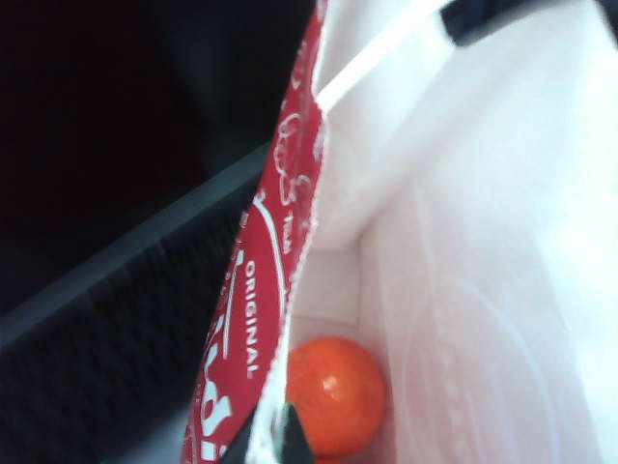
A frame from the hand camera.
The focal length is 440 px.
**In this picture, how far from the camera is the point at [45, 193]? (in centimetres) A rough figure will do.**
24 centimetres

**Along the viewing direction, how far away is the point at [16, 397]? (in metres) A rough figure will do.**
0.36 metres

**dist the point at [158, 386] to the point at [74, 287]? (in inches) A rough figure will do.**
5 inches

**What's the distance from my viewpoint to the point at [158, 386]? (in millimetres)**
375 millimetres

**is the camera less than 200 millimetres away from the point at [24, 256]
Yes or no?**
no

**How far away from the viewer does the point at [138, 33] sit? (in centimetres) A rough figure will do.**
23 centimetres

